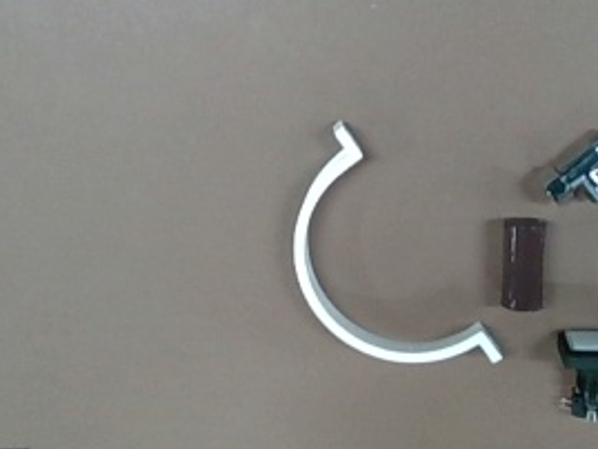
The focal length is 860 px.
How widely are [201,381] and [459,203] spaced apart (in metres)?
0.232

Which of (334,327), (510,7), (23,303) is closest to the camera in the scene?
(510,7)

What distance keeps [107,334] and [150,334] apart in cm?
3.2

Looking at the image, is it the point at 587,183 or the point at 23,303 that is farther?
the point at 23,303

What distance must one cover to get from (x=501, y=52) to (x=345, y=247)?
0.574 feet

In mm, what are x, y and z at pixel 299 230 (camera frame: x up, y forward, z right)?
(-3, 601, 1)

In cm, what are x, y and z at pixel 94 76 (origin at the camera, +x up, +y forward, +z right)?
(10.5, 61.1, -14.4)

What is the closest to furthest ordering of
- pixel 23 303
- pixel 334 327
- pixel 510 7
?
pixel 510 7 → pixel 334 327 → pixel 23 303

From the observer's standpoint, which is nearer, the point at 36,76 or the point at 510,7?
the point at 510,7

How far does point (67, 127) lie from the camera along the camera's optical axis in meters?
0.621

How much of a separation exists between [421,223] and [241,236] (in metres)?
0.129

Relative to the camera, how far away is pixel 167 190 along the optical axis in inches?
24.55

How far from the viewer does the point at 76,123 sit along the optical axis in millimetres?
620

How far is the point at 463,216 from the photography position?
60.6cm

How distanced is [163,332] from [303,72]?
0.218 metres

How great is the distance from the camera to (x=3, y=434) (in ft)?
2.224

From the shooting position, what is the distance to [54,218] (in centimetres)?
63.7

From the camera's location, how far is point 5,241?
0.644m

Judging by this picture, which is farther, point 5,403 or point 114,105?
point 5,403

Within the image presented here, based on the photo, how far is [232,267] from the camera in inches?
24.84

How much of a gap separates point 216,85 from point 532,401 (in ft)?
1.058

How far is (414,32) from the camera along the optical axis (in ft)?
1.909

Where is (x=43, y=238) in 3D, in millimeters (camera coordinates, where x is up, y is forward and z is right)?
(-10, 641, -186)
